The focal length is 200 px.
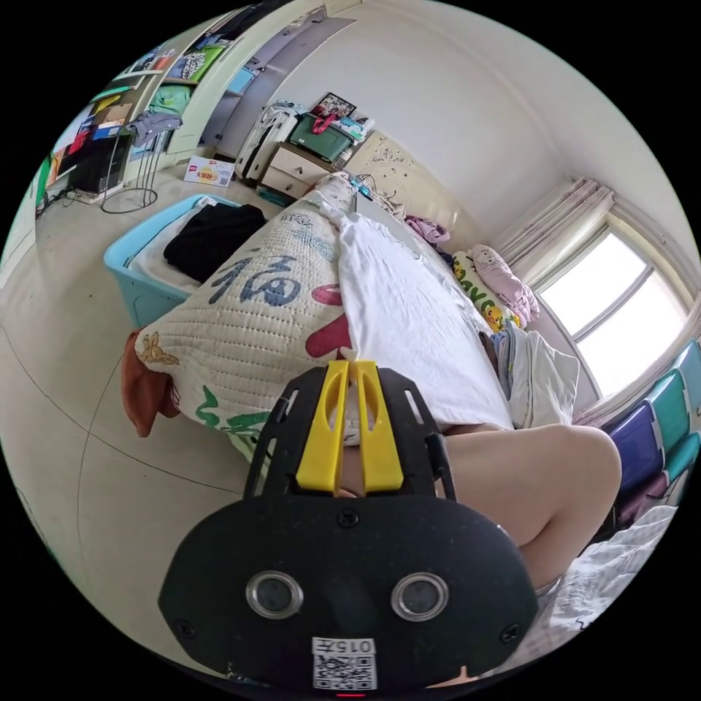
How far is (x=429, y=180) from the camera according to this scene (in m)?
1.62

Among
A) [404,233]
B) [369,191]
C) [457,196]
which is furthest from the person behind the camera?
[457,196]

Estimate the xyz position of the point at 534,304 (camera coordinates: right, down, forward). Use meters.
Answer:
(1.504, -0.434, 1.267)

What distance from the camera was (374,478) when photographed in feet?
0.20

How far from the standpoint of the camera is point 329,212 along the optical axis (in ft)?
1.35

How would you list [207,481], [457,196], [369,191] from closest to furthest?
[207,481]
[369,191]
[457,196]

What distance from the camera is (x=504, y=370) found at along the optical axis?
55.8cm

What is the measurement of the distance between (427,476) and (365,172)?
2.39 metres

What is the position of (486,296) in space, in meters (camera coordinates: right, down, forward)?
(1.044, -0.474, 1.373)

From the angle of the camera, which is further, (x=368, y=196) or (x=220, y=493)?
(x=368, y=196)

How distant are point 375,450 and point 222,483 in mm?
564

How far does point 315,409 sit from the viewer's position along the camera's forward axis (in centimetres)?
8.7

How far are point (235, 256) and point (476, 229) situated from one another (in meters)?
2.87

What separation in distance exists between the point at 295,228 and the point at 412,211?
2.22 meters

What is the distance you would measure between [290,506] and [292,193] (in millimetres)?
1972

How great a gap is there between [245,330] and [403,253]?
61.2 cm

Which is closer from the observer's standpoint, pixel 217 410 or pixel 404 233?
pixel 217 410

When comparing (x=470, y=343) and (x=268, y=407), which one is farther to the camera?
(x=470, y=343)

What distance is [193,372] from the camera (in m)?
0.17

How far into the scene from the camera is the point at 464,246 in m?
2.17

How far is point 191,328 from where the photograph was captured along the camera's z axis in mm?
155

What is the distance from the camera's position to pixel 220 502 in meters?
0.37

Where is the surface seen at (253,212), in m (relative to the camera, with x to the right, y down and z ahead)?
(-0.352, -0.507, 0.564)
